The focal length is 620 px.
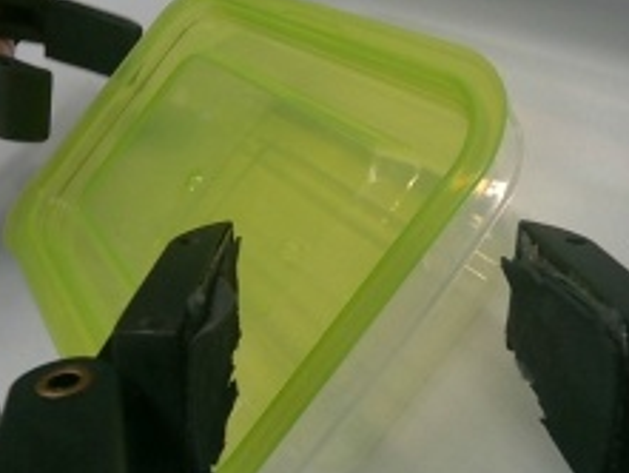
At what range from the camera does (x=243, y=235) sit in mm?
211

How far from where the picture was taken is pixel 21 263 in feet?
0.650

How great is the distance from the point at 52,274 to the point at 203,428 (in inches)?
5.33

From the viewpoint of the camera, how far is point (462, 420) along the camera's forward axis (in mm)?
141

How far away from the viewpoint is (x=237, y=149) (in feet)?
0.749

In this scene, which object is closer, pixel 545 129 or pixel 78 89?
pixel 545 129

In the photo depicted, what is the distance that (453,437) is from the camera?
14.0 cm

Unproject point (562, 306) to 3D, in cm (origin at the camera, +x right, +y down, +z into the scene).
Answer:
(3.4, 1.0, 8.6)

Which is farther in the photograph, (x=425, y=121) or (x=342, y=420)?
(x=425, y=121)

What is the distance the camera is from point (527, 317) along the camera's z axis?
9.9cm

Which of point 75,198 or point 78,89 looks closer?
point 75,198

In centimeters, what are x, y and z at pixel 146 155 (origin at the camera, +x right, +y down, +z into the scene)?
(-6.0, -2.9, 22.1)

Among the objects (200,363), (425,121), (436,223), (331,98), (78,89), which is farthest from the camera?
(78,89)

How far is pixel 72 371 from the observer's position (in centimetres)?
7.0

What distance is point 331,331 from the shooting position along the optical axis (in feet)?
0.394

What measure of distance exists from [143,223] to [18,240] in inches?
1.65

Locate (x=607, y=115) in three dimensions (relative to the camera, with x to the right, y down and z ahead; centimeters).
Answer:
(7.3, -3.0, 15.3)

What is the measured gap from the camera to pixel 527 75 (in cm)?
17.3

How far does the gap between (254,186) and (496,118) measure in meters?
0.112

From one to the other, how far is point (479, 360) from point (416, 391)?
0.017 metres

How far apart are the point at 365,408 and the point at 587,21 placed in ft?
0.397

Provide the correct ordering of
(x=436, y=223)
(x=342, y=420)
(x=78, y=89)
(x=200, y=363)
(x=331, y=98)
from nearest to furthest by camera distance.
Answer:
(x=200, y=363), (x=436, y=223), (x=342, y=420), (x=331, y=98), (x=78, y=89)
